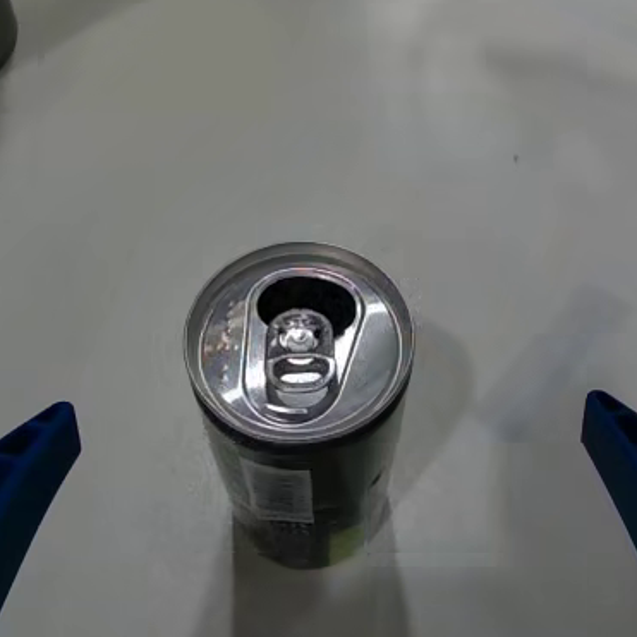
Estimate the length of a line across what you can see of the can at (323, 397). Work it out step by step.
True size: about 4.6 cm
Edges: (209, 433), (409, 371)
Size in pixels = sqrt((409 - 209)^2 + (433 - 371)^2) = 209 px
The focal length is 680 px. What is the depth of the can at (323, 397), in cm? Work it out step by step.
Depth = focal length * true size / size in pixels = 680 * 4.6 / 209 = 15.0 cm
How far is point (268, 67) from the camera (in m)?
0.39
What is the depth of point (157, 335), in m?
0.27
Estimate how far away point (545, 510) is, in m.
0.23
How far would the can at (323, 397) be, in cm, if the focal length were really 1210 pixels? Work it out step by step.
Depth = focal length * true size / size in pixels = 1210 * 4.6 / 209 = 26.6 cm
